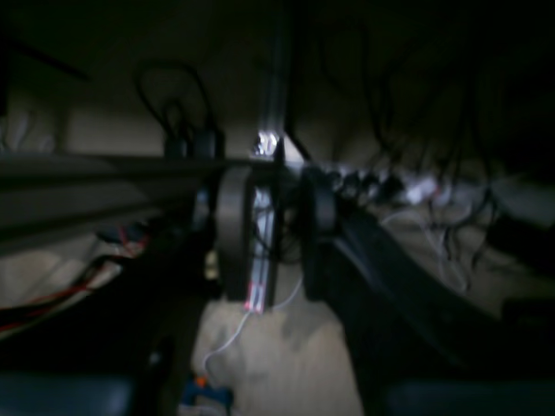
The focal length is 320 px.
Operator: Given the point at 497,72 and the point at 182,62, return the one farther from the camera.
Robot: It's the point at 182,62.
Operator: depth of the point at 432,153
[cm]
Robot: About 47.8 centimeters.
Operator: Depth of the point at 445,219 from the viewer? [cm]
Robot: Its depth is about 48.5 centimeters.
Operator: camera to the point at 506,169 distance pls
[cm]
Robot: Approximately 45.5 centimeters.
